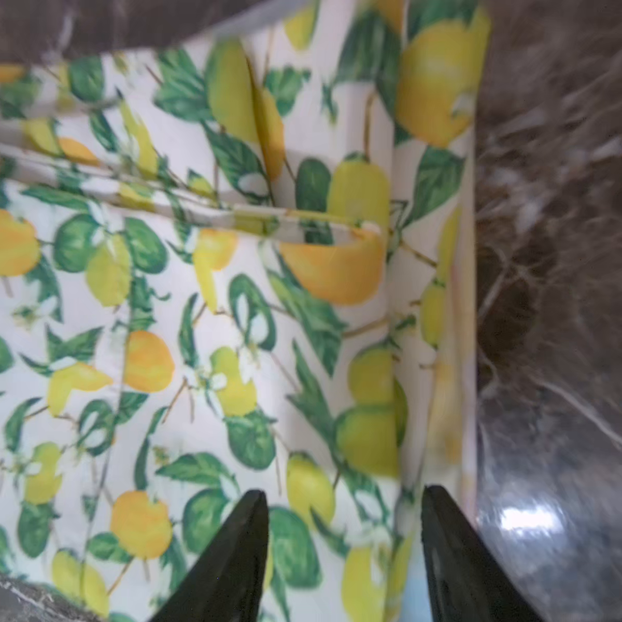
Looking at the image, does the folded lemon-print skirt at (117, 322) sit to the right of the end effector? no
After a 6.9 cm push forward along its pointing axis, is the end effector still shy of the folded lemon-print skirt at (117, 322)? no
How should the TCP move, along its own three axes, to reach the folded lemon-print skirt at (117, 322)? left by 8.1 cm, up by 2.9 cm, forward by 4.5 cm
